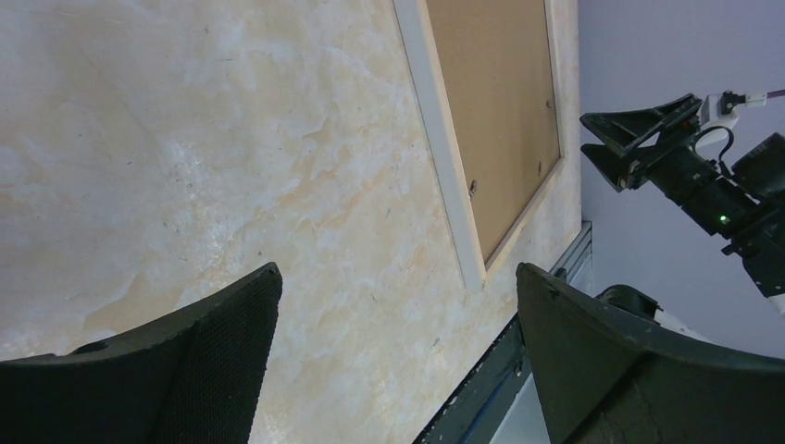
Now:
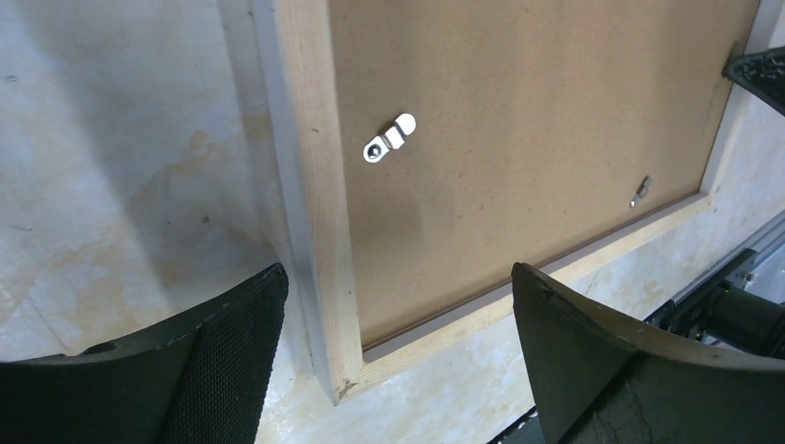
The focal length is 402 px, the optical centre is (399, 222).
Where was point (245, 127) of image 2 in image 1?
[278, 202]
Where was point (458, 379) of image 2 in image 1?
[397, 368]
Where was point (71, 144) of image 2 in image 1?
[207, 214]
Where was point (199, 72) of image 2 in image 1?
[259, 176]
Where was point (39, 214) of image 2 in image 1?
[190, 251]
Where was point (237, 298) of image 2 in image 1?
on the gripper
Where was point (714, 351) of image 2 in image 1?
on the gripper
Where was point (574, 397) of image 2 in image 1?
on the gripper
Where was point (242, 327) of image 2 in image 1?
on the gripper
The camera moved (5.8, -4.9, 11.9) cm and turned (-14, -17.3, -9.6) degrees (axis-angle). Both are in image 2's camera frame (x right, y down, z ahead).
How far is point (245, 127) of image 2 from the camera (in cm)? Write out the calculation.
In image 1: (278, 202)
Lens distortion: small
Corrected for the turn = (278, 202) rotated by (14, 17.3, 9.6) degrees = (414, 93)
Parallax in x = 414 - 245 = 169 px
Pixels from centre = 414 - 399 = 15 px
Depth = (focal length * move right - pixels from centre * move ahead) / parallax = (402 * 5.8 - 15 * 11.9) / 169 = (2331.6 - 178.5) / 169 = 2153.1 / 169 = 12.7 cm
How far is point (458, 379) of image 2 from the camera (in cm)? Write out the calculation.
In image 1: (397, 368)
Lens distortion: small
Corrected for the turn = (397, 368) rotated by (14, 17.3, 9.6) degrees = (502, 275)
Parallax in y = 275 - 379 = -104 px
Pixels from centre = 275 - 222 = 53 px
Depth = (focal length * move down - pixels from centre * move ahead) / parallax = (402 * (-4.9) - 53 * 11.9) / (-104) = (-1969.8 - 630.7) / (-104) = -2600.5 / (-104) = 25.0 cm
